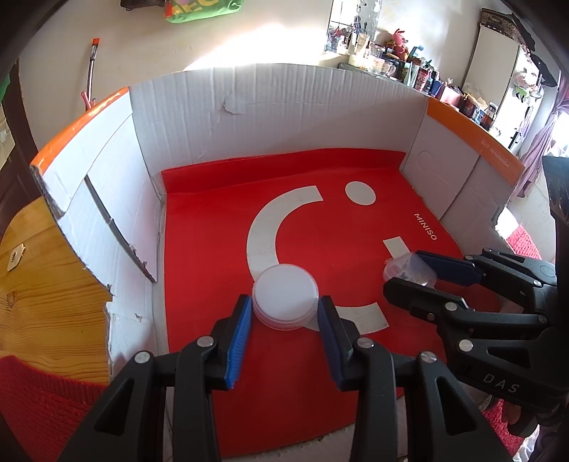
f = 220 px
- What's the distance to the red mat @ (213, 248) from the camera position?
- From where the picture was taken, the red mat @ (213, 248) is about 15 centimeters away.
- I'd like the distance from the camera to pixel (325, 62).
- Pixel (325, 62) sits 86 centimeters from the camera.
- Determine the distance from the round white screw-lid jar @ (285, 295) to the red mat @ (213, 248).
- The red mat @ (213, 248) lies at a distance from the round white screw-lid jar @ (285, 295) of about 6 centimeters.
